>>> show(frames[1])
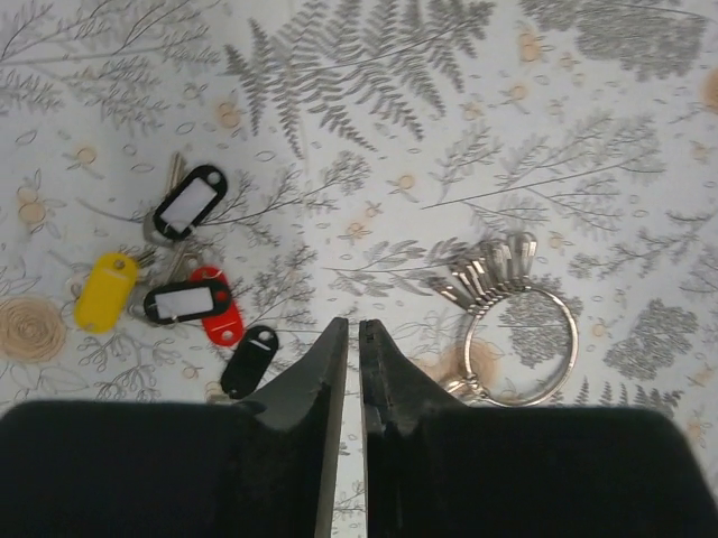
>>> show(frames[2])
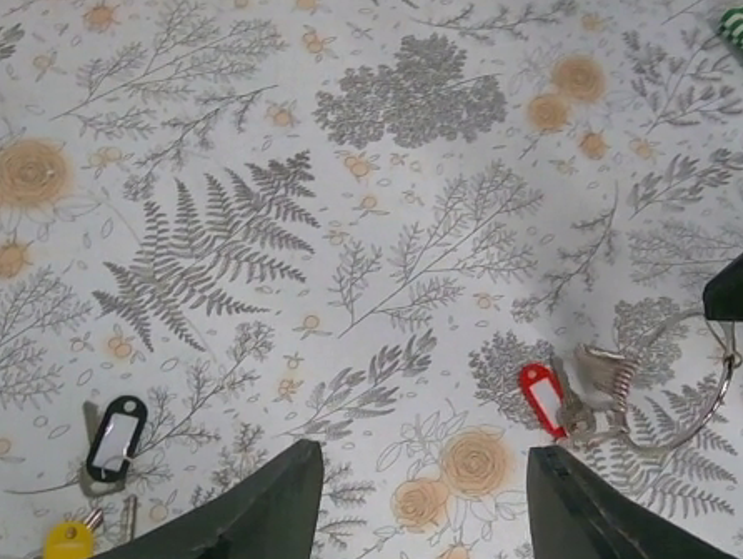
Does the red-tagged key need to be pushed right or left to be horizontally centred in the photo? left
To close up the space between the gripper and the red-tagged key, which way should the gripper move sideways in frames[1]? left
